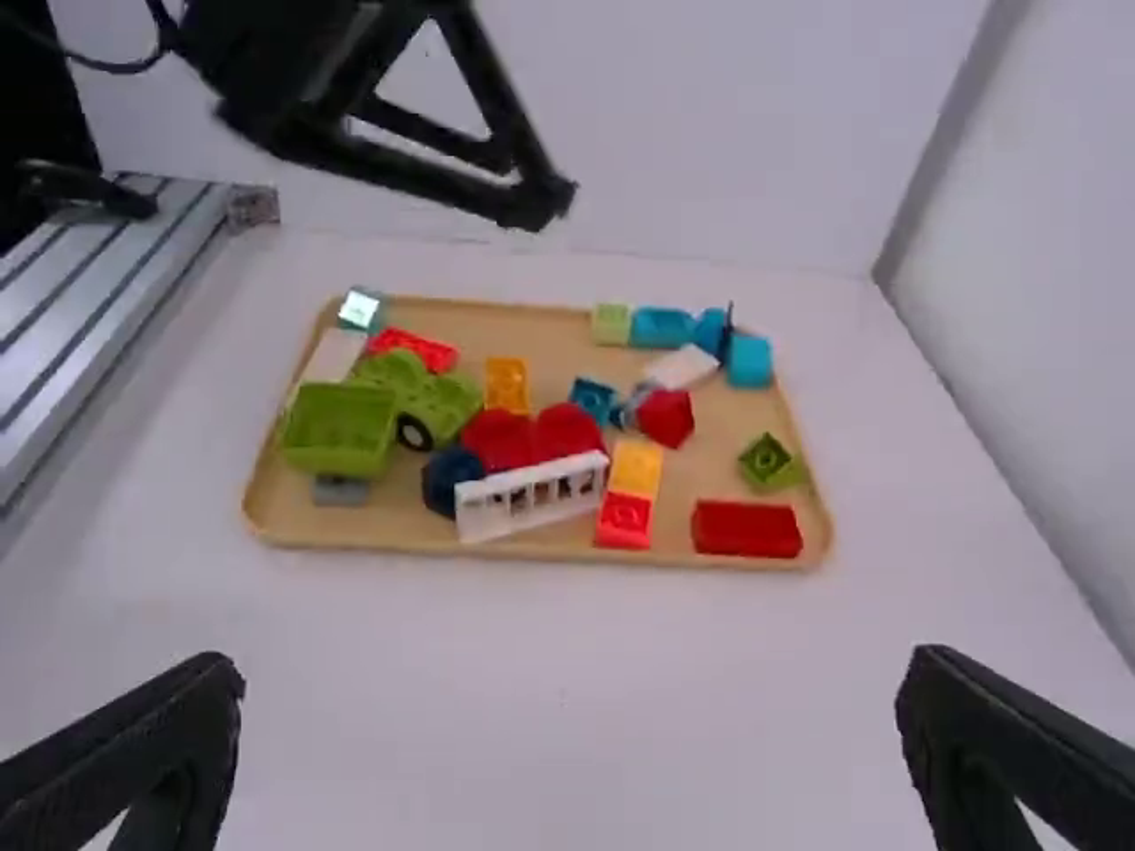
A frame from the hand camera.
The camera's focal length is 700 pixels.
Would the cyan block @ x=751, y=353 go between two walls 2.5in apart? Yes.
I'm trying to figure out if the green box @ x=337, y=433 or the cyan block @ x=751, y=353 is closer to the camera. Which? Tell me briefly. Going with the green box.
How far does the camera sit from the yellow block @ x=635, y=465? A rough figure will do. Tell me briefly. Somewhere near 18in.
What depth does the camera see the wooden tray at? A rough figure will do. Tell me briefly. Depth: 24in.
